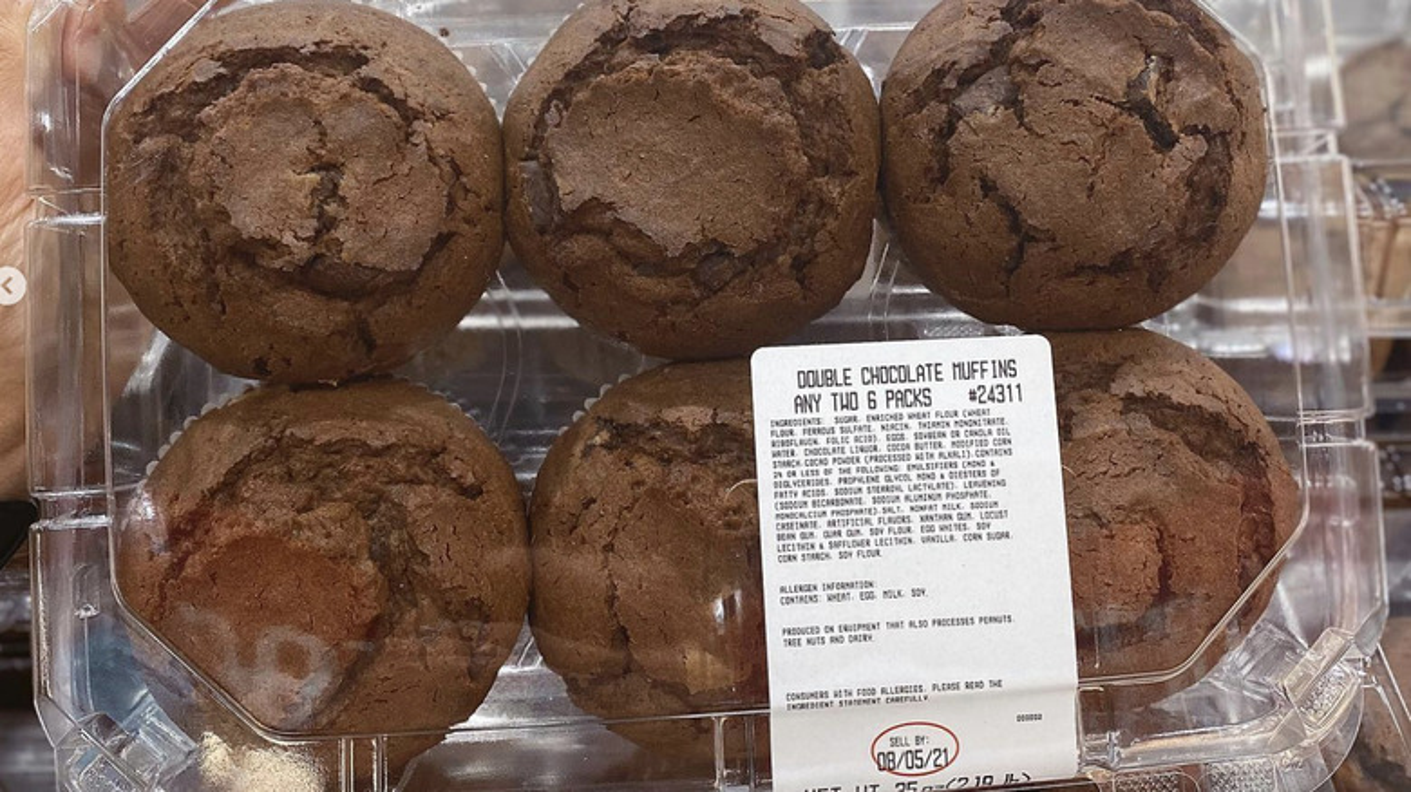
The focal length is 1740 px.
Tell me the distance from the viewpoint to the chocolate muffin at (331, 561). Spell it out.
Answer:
Forty-three centimetres
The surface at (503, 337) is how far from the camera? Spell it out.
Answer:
Fifty-four centimetres
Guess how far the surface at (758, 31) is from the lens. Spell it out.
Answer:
Forty-four centimetres
